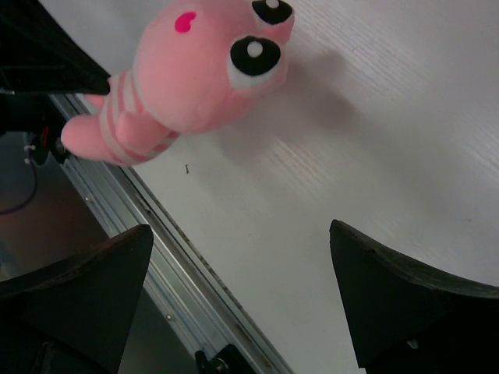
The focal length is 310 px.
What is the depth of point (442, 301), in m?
0.061
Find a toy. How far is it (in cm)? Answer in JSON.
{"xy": [203, 70], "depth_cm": 17.4}
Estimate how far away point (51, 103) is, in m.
0.530
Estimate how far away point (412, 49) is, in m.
0.242
